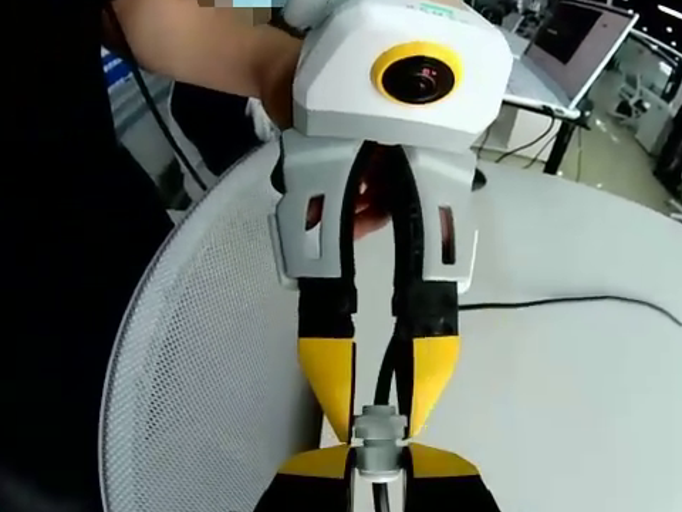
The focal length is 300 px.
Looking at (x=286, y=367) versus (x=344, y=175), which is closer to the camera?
(x=344, y=175)

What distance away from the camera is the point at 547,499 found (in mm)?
169

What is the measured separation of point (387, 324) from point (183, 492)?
10.06 inches

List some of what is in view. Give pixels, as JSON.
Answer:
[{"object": "small grey cable gland", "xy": [380, 438]}, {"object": "black cable", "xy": [392, 352]}]

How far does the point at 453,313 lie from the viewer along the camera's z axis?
114 millimetres

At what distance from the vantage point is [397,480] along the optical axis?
0.21 m

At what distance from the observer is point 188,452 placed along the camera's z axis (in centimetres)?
17.0

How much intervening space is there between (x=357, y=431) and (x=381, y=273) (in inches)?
10.30

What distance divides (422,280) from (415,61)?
0.264 ft

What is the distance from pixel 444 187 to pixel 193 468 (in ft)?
0.81

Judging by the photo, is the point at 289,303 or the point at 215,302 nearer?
the point at 215,302

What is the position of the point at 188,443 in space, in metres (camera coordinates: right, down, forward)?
(-0.121, 0.135, 0.175)

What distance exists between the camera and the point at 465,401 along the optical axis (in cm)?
25.2

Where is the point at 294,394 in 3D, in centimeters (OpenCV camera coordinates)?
(-4.9, 13.9, 28.1)

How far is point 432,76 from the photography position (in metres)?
0.08

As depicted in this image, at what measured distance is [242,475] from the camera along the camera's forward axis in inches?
7.82

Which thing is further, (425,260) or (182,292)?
(182,292)

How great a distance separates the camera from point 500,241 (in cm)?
37.3
